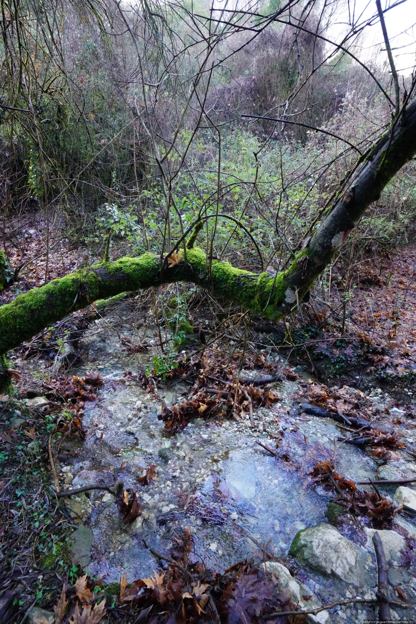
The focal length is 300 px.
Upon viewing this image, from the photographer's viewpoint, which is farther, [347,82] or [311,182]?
[347,82]

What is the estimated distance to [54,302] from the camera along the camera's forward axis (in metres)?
2.36

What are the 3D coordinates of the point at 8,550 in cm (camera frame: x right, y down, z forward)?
(-130, 155, 198)

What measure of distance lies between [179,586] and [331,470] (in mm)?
1627

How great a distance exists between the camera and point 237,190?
207 inches

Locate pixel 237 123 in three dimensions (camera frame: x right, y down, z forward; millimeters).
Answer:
(1065, -6743, 10844)

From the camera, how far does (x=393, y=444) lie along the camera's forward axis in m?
3.14

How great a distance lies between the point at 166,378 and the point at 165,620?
8.08ft

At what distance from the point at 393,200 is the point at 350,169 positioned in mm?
5848

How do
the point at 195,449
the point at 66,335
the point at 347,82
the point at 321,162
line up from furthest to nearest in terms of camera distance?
1. the point at 347,82
2. the point at 321,162
3. the point at 66,335
4. the point at 195,449

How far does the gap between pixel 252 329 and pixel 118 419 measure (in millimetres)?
2618

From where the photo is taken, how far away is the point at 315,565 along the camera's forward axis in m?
2.11

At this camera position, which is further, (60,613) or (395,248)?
(395,248)

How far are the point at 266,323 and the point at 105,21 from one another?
14.6ft

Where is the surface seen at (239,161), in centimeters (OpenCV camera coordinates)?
(76, -364, 734)

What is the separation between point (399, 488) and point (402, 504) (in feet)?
0.51

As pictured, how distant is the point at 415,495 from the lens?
257 centimetres

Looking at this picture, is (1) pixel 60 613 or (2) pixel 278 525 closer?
(1) pixel 60 613

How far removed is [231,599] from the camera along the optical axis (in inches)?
71.8

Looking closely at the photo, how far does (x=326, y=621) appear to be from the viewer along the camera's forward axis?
1.83 metres

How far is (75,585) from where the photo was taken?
1895 millimetres

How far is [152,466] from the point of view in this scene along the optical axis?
279 cm

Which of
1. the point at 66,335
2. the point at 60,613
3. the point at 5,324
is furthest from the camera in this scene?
the point at 66,335
